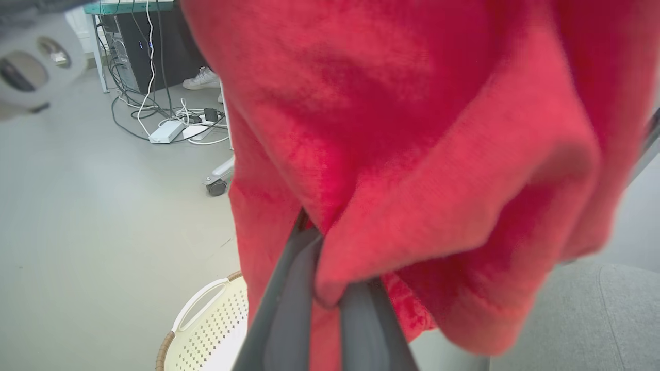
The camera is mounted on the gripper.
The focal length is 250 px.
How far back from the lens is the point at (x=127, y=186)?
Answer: 893 mm.
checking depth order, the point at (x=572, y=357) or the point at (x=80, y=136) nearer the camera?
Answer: The point at (x=572, y=357).
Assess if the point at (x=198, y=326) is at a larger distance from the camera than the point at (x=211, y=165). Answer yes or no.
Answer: No.
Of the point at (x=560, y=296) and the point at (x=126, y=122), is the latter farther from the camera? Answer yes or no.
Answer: Yes.
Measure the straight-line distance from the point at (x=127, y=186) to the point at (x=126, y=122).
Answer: 611 mm.
